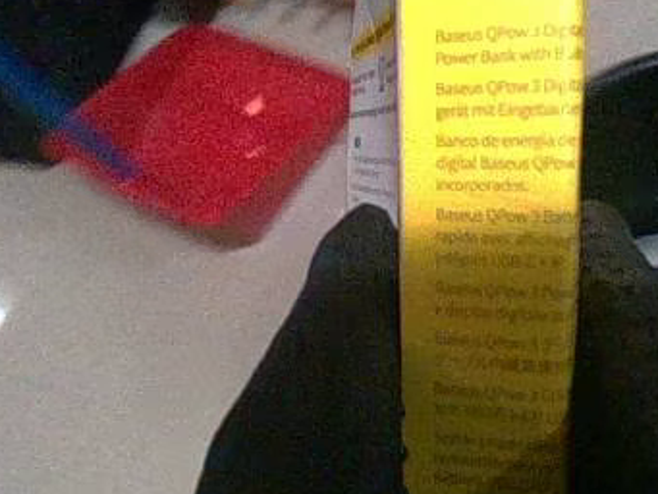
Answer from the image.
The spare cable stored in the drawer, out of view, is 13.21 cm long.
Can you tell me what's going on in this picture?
Two dark gripper fingers are holding a yellow Baseus power bank package, with a blurry red tray-like object on a pale surface behind it.

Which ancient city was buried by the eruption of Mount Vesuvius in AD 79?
Pompeii

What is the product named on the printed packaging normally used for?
Charging devices on the go

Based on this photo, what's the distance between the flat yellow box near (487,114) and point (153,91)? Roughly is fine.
34 in

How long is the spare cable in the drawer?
13.21 cm

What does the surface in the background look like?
Pale, smooth and slightly shiny

